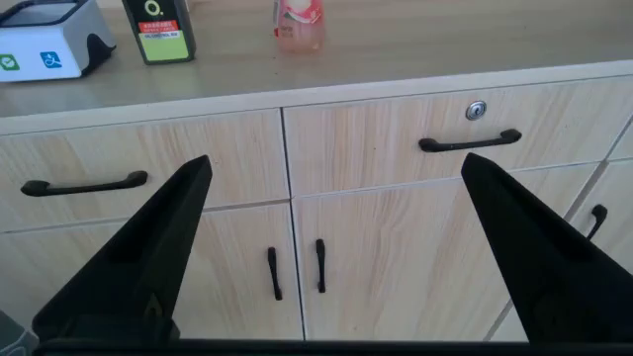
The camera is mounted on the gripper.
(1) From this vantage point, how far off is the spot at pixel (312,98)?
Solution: Its depth is about 33 cm.
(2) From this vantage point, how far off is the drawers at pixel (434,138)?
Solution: Its depth is about 39 cm.
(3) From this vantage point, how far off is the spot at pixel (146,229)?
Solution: Its depth is about 8 cm.
